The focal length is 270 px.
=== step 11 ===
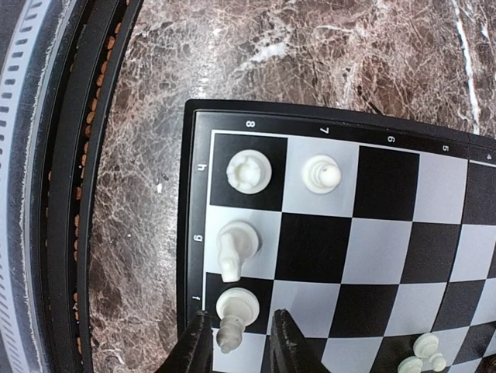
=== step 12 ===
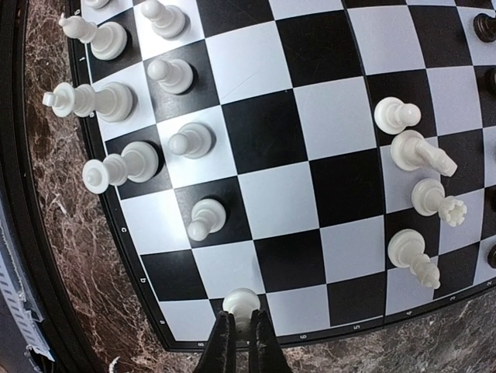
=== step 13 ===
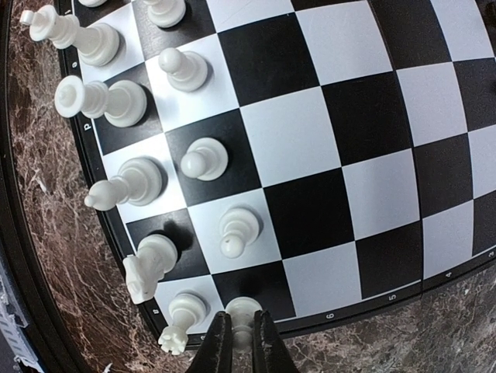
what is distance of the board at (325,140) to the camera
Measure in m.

0.095

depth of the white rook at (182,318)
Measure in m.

0.104

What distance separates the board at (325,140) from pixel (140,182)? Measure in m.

0.071

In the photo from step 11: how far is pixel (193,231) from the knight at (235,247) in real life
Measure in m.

0.034

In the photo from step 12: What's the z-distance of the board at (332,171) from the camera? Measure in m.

0.110

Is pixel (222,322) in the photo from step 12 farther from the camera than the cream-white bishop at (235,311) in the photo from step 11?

no

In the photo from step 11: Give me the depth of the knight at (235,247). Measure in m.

0.090

